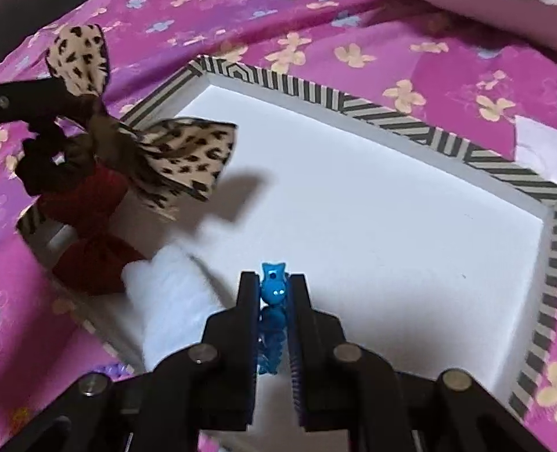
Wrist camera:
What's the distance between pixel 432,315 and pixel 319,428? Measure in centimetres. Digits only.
14.5

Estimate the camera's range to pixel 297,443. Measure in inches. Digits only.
6.4

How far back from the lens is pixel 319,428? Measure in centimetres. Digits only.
7.0

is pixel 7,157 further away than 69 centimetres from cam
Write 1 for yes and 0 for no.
0

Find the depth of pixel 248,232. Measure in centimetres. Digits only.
23.5

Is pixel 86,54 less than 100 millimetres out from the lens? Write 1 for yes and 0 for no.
0

